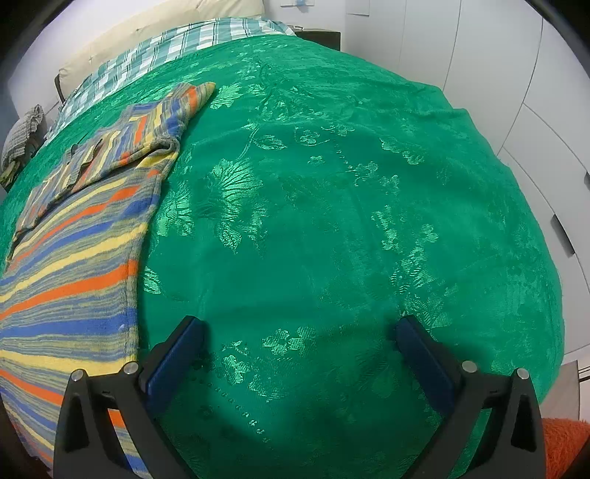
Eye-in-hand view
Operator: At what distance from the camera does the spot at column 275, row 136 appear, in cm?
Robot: 14.7 cm
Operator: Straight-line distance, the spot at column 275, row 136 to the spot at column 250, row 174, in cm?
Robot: 3.8 cm
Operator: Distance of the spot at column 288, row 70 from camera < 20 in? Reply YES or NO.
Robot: YES
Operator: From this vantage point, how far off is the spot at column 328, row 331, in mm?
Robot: 98 mm
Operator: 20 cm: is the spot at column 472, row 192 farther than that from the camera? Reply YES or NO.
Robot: NO
